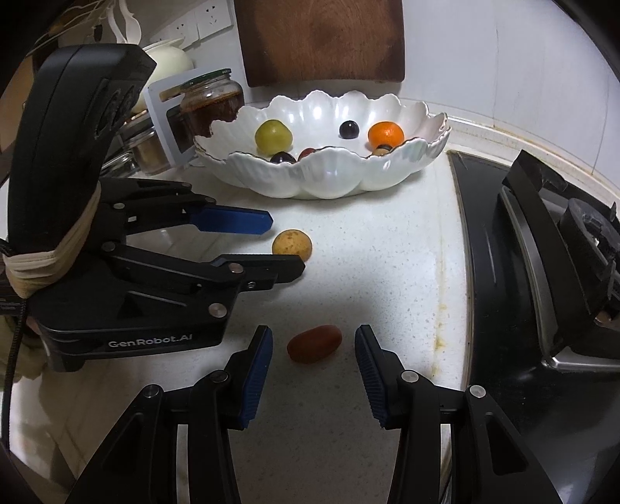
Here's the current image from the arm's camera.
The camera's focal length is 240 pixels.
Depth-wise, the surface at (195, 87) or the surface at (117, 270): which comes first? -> The surface at (117, 270)
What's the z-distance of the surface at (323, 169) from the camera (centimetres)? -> Roughly 14.7 cm
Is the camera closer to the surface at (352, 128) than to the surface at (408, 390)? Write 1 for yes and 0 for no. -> 0
